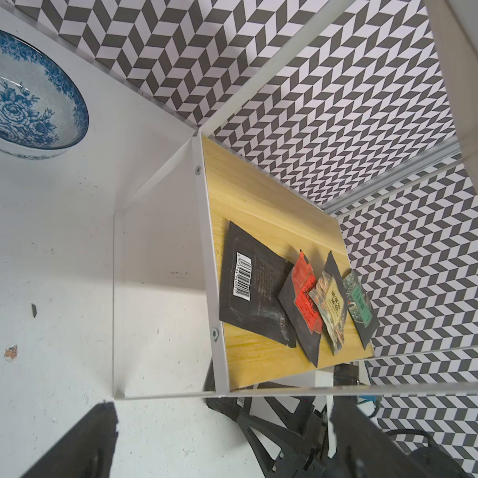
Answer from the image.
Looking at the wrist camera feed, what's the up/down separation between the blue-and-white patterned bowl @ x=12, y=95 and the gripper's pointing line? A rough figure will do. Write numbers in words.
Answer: Up: one hundred one millimetres
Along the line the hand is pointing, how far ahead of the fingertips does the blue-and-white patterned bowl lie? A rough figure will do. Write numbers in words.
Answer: Two hundred fifty-three millimetres
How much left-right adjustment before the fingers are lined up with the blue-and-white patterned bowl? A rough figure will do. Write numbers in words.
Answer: Left: two hundred two millimetres
